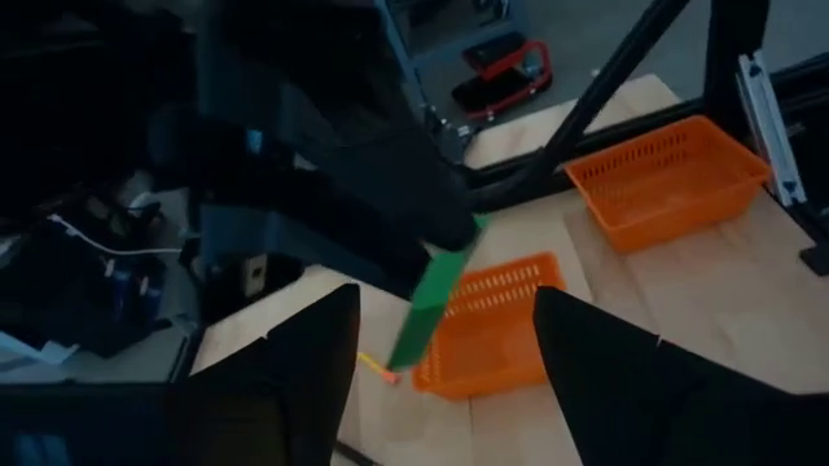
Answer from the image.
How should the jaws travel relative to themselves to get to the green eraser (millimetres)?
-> Left by 4 mm, up by 16 mm, back by 10 mm
